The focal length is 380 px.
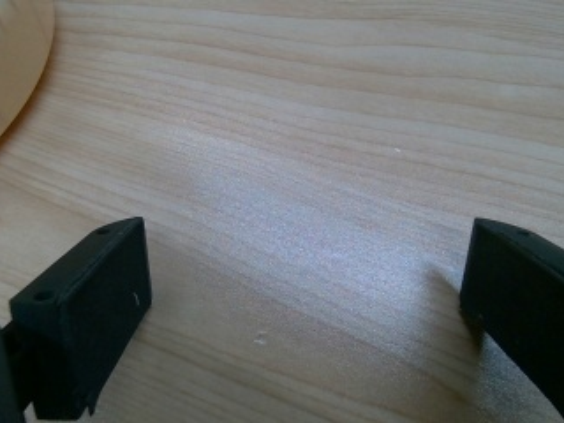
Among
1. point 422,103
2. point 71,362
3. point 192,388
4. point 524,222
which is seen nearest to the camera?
point 71,362

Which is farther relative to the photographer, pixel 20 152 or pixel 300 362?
pixel 20 152

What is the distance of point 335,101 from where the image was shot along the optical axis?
13.6 centimetres

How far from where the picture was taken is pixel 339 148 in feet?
0.415

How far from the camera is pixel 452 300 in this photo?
0.104m

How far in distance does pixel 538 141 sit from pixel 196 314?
123 mm

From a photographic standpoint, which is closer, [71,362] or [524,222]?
[71,362]

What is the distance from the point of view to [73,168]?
123 mm

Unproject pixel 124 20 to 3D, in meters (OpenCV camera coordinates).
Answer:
(-0.066, -0.079, 0.156)

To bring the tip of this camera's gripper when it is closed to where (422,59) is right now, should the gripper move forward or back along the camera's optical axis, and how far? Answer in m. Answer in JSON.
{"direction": "forward", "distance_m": 0.034}

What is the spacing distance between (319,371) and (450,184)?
0.070m

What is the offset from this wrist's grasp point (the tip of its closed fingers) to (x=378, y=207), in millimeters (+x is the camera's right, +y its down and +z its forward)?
(24, -10, 4)

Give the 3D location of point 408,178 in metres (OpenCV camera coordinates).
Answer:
(0.040, -0.010, 0.122)

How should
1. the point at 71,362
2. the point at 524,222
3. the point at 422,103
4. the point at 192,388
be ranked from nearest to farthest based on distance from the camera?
the point at 71,362, the point at 192,388, the point at 524,222, the point at 422,103

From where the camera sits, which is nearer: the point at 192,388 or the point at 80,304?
the point at 80,304

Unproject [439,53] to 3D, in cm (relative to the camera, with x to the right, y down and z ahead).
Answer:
(6.1, -6.1, 14.8)

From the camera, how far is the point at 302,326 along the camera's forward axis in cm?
10.0

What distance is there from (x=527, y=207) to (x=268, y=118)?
8.6cm

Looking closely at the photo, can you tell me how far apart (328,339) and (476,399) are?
0.123ft

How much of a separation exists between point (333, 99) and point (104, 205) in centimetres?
8.5

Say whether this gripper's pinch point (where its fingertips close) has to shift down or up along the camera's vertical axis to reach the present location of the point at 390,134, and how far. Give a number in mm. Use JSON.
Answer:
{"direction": "up", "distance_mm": 34}

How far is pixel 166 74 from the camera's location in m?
0.142

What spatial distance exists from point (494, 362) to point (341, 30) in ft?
0.418

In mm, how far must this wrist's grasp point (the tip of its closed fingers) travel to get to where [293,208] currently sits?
10

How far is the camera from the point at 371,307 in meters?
0.103

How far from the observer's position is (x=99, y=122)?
131 mm

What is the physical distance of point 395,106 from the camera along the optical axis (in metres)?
0.135
